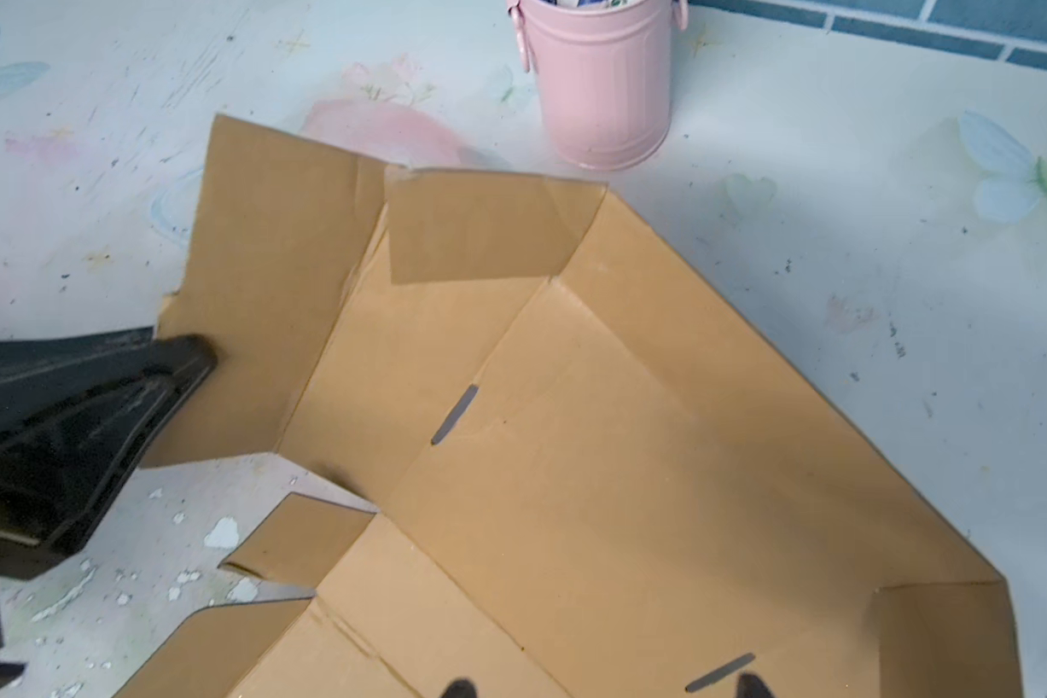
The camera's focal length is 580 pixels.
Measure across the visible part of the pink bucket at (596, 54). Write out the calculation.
Physical size ≈ 9.4 cm
Edges: (521, 58), (671, 63)
Size in pixels = √((671 − 521)² + (63 − 58)²) = 150 px
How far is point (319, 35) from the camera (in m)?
0.490
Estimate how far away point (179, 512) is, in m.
0.349
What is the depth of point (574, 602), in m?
0.251
